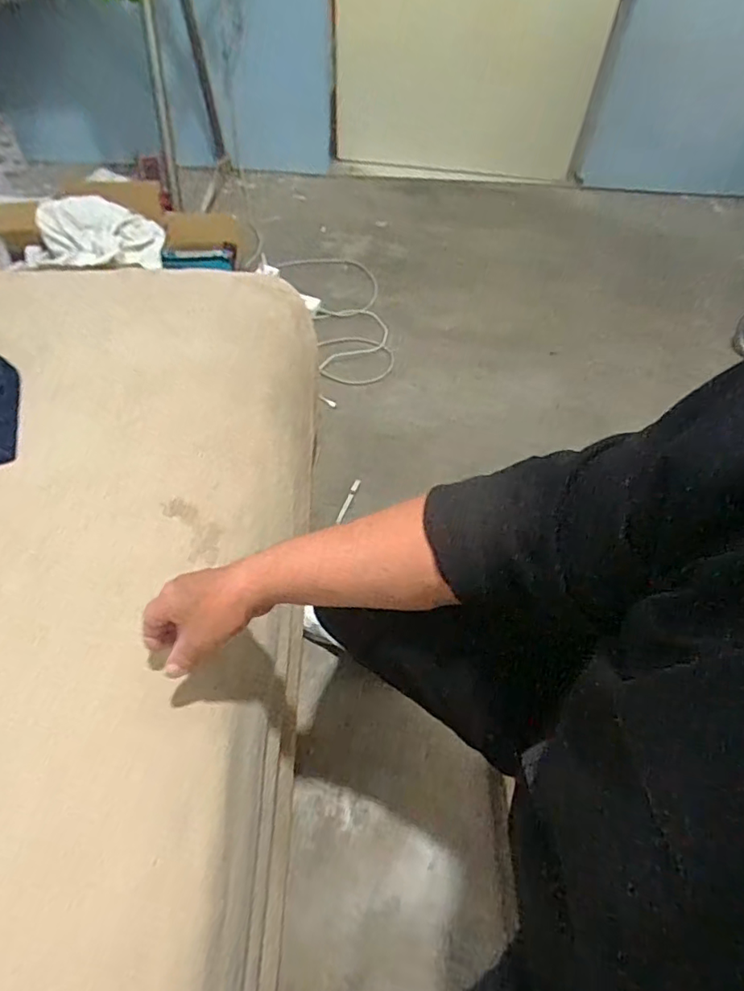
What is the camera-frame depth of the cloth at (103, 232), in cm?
122.6
